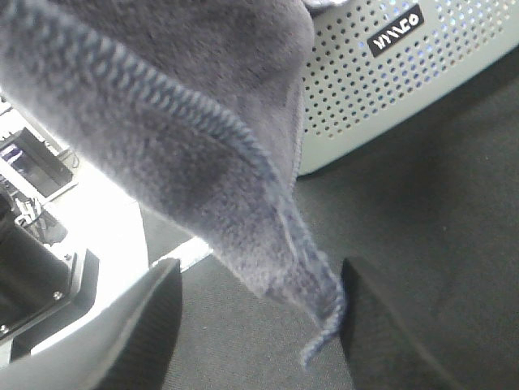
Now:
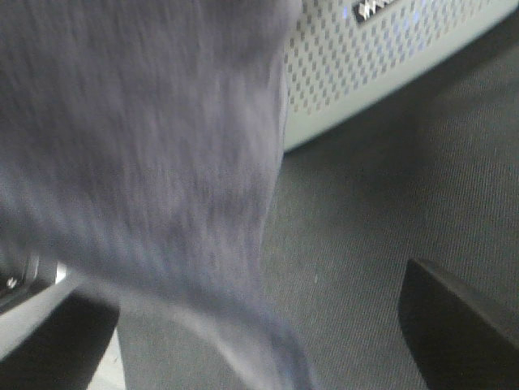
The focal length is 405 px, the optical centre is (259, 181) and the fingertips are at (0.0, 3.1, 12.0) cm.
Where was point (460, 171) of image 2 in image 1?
[475, 186]
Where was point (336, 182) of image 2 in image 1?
[357, 200]
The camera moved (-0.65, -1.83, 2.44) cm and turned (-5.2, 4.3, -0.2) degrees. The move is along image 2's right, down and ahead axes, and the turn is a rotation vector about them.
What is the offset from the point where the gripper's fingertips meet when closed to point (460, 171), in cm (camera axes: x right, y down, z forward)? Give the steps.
Match in image 1: (475, 186)
Lens distortion: small
Corrected for the turn = (475, 186) rotated by (5.2, -4.3, 0.2) degrees = (438, 150)
Parallax in x = 438 − 460 = -22 px
Pixels from centre = 438 − 259 = 179 px
Depth = (focal length × move right − pixels from centre × move ahead) ÷ parallax = (405 × (-0.65) − 179 × 2.44) ÷ (-22) = (-263.25 − 436.76) ÷ (-22) = -700.01 ÷ (-22) = 31.8 cm
Right of the camera ≈ 15.6 cm
Down from the camera ≈ -0.7 cm
From the fingertips = (right, down, depth) − fingertips = (15.6, -0.7, 31.8) − (0.0, 3.1, 12.0) = (15.6, -3.8, 19.8) cm
Between the fingers? no
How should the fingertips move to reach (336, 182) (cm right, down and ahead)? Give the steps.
Match in image 1: (357, 200)
Lens distortion: small
Corrected for the turn = (357, 200) rotated by (5.2, -4.3, 0.2) degrees = (325, 163)
Parallax in y = 163 − 182 = -19 px
Pixels from centre = 163 − 181 = -18 px
Depth = (focal length × move down − pixels from centre × move ahead) ÷ parallax = (405 × (-1.83) − (-18) × 2.44) ÷ (-19) = (-741.15 − (-43.92)) ÷ (-19) = -697.23 ÷ (-19) = 36.7 cm
Right of the camera = (x − centre x) × depth ÷ focal length = (336 − 259) × 36.7 ÷ 405 = 7.0 cm
Down from the camera = (y − centre y) × depth ÷ focal length = (182 − 181) × 36.7 ÷ 405 = 0.1 cm
From the fingertips = (right, down, depth) − fingertips = (7.0, 0.1, 36.7) − (0.0, 3.1, 12.0) = (7.0, -3.0, 24.7) cm
Between the fingers? no
